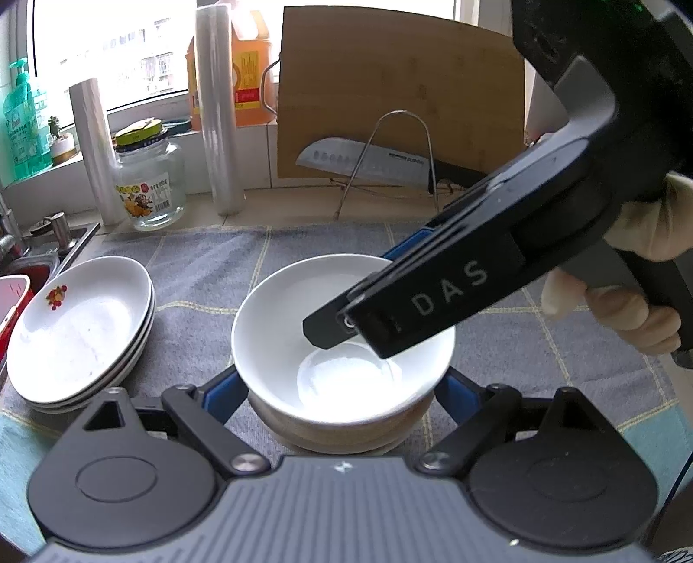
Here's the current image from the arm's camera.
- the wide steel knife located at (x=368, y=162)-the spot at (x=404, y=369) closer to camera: the spot at (x=404, y=369)
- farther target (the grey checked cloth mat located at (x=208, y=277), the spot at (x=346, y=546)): the grey checked cloth mat located at (x=208, y=277)
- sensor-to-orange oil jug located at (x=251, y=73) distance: 375 millimetres
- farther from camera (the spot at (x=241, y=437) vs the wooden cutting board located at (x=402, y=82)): the wooden cutting board located at (x=402, y=82)
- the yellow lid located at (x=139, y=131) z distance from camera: 319 millimetres
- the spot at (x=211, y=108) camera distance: 331 millimetres
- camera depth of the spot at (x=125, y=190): 349 millimetres
